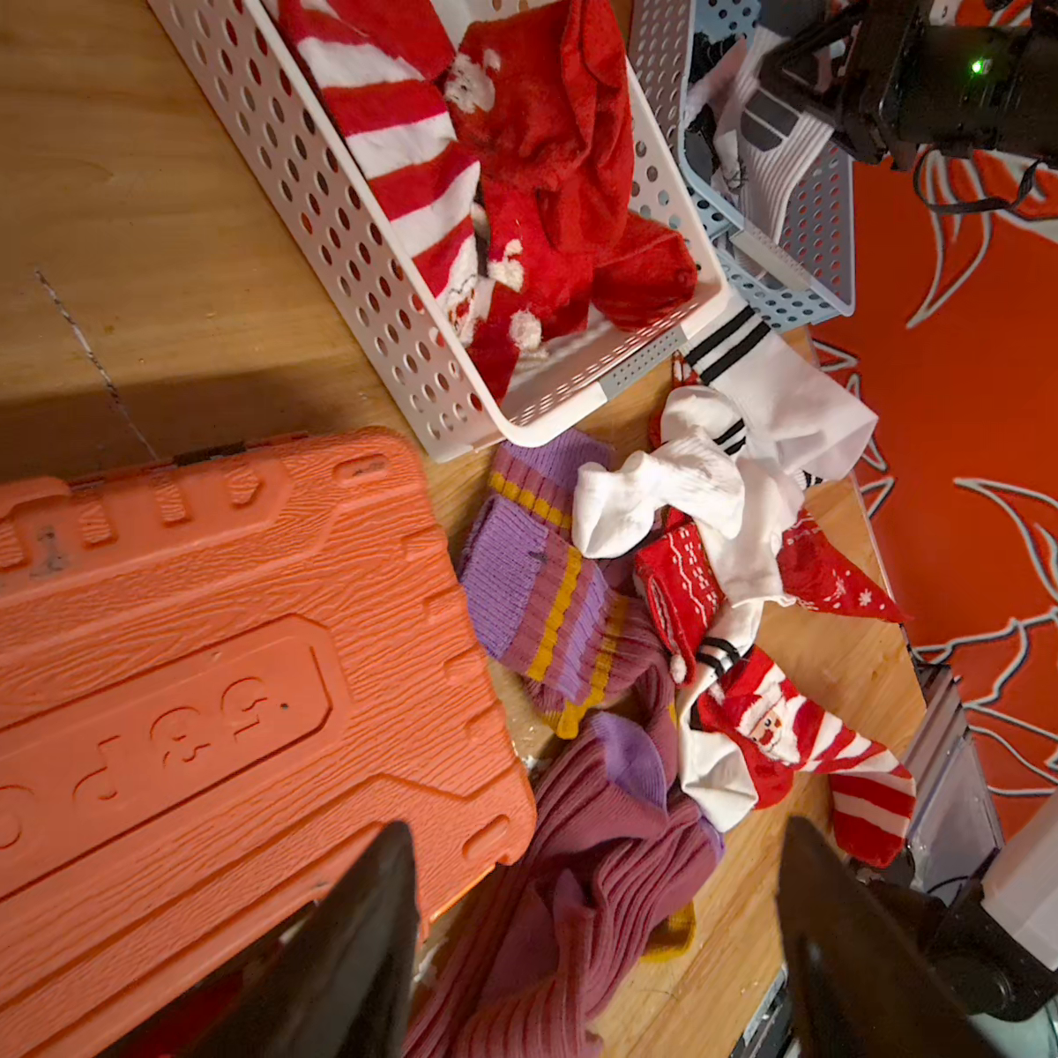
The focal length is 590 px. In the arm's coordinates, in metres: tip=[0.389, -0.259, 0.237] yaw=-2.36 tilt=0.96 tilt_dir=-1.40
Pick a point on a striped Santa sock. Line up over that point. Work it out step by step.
Striped Santa sock: at (376, 53)
Going straight down, the gripper lands at: (316, 758)
Offset right in the image: about -0.016 m (measured parallel to the ground, though from here the point appears right of the landing spot)
Offset up in the image: about 0.265 m
Image right, in the arm's axes = (cos(yaw), sin(yaw)) = (cos(-2.36), sin(-2.36)) = (-0.710, -0.704)
Image up, in the arm's axes = (-sin(yaw), cos(yaw)) = (0.704, -0.710)
Move = offset right * image right + offset up * image up = -0.016 * (-0.710, -0.704) + 0.265 * (0.704, -0.710) = (0.198, -0.177) m
Goal = tip + move = (0.389, -0.259) + (0.198, -0.177) = (0.587, -0.436) m
Distance to move = sqrt(0.198^2 + (-0.177)^2) = 0.266 m
Lined up already (within 0.02 m)? 0.266 >= 0.02, so no
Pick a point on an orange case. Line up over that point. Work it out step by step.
Orange case: at (100, 707)
Going straight down, the gripper lands at: (316, 758)
Offset right in the image: about -0.064 m
Offset up in the image: about 0.018 m
Image right, in the arm's axes = (cos(yaw), sin(yaw)) = (cos(-2.36), sin(-2.36)) = (-0.710, -0.704)
Image up, in the arm's axes = (-sin(yaw), cos(yaw)) = (0.704, -0.710)
Move = offset right * image right + offset up * image up = -0.064 * (-0.710, -0.704) + 0.018 * (0.704, -0.710) = (0.058, 0.032) m
Goal = tip + move = (0.389, -0.259) + (0.058, 0.032) = (0.447, -0.227) m
Distance to move = sqrt(0.058^2 + 0.032^2) = 0.066 m
Lined up already (within 0.02 m)? 0.066 >= 0.02, so no
